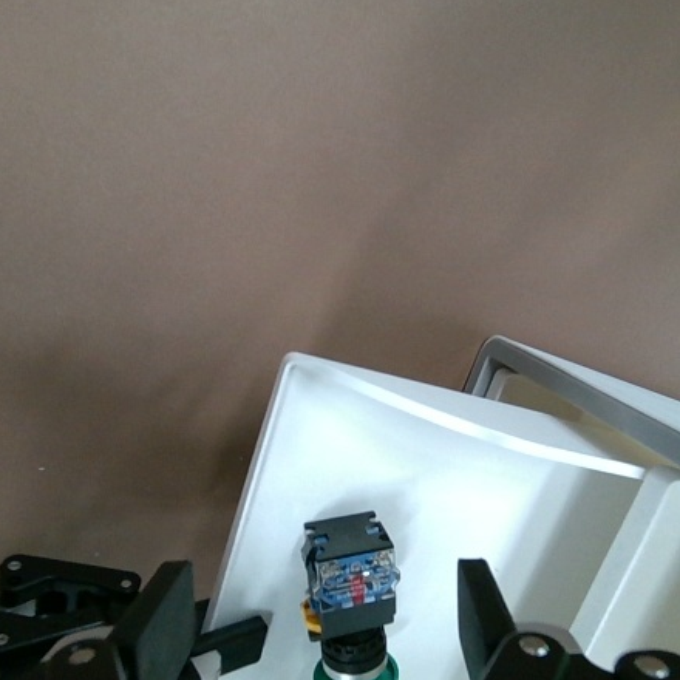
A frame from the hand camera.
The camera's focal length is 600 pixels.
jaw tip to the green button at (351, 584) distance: 7.4 cm.
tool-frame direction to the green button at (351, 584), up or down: Down.
